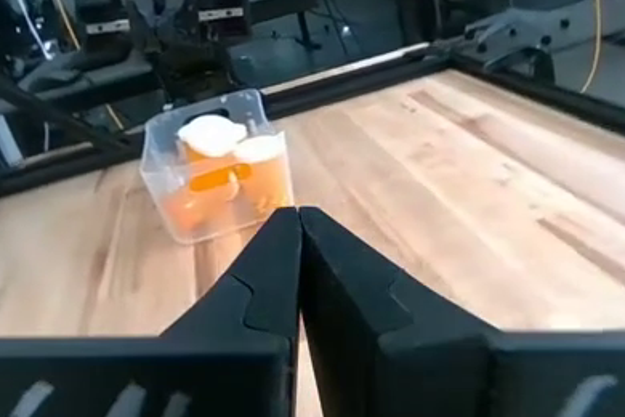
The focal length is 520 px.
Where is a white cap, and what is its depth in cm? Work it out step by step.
Position in the image: (213, 135)
Endpoints: (186, 124), (236, 145)
Apparent span = sqrt((236 - 186)^2 + (145 - 124)^2) = 54 px
Actual span: about 5.0 cm
Depth = focal length * actual span / apparent span = 520 * 5.0 / 54 = 48.1 cm
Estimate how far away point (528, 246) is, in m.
0.373
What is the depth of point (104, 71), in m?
1.159
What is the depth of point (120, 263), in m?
0.493
